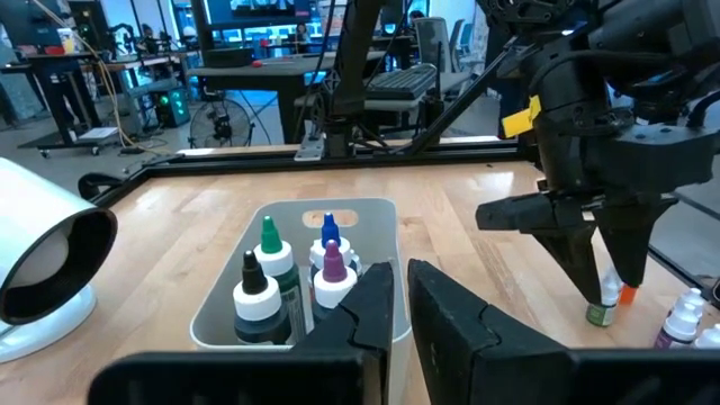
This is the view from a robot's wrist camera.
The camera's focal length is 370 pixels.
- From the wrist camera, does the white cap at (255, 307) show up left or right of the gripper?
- Left, I think.
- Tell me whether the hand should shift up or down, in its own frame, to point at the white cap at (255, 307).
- You'd move down.
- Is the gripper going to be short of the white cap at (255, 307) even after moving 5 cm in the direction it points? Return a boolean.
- true
